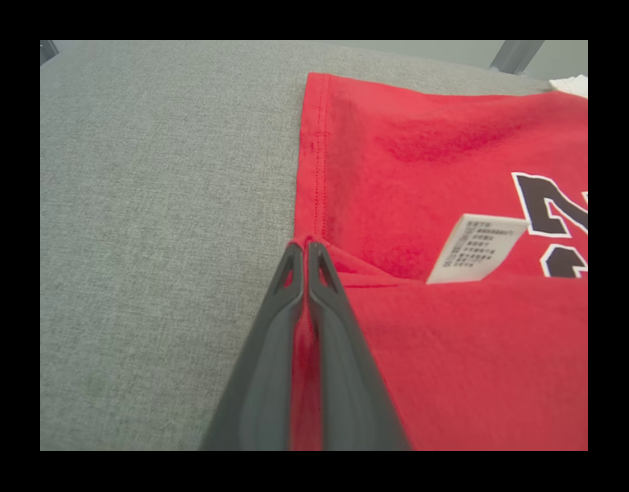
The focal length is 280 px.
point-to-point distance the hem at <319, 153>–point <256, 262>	8.5 cm
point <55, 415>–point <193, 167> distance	13.9 cm
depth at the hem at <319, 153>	18.1 cm
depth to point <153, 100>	20.0 cm
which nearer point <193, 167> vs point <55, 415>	Point <55, 415>
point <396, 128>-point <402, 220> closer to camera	Point <402, 220>
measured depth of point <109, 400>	11.0 cm
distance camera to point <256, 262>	14.3 cm
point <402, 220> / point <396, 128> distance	6.8 cm
